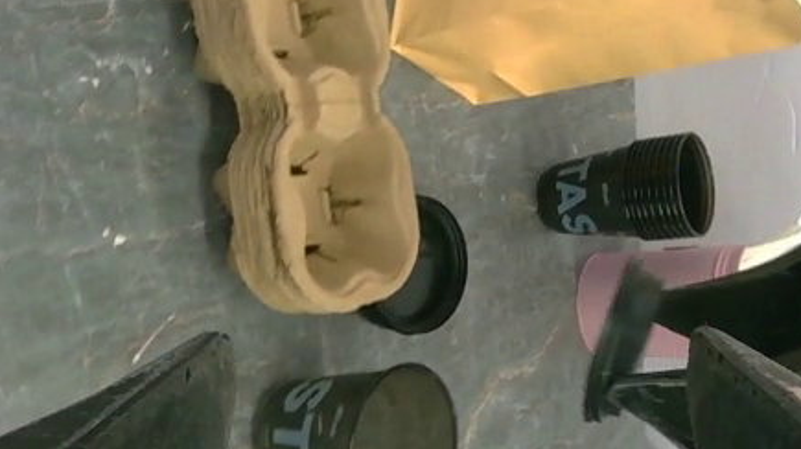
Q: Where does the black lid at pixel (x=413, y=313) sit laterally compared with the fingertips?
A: Looks like 0.034 meters to the left.
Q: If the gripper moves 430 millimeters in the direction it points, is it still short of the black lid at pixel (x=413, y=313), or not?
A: No
